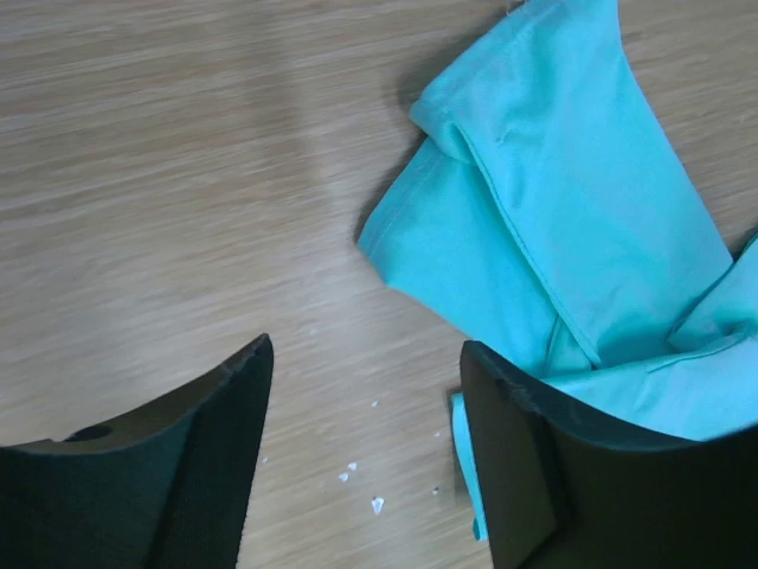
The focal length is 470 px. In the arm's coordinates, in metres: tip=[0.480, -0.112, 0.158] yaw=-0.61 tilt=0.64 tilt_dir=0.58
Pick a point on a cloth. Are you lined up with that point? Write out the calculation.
Cloth: pixel (546, 219)
Spot straight below the gripper: (311, 255)
Error right in the picture ~ 0.143 m
Error up in the picture ~ 0.018 m
Picture right, in the arm's axes = (cos(yaw), sin(yaw)) = (cos(-0.61), sin(-0.61)) = (0.820, -0.573)
Picture up, in the arm's axes = (-sin(yaw), cos(yaw)) = (0.573, 0.820)
Move = error right * picture right + error up * picture up = 0.143 * (0.820, -0.573) + 0.018 * (0.573, 0.820) = (0.128, -0.067) m
Target = tip + move = (0.480, -0.112) + (0.128, -0.067) = (0.608, -0.179) m
Distance to move = sqrt(0.128**2 + (-0.067)**2) = 0.144 m
Lined up (within 0.02 m)? 0.144 >= 0.02, so no
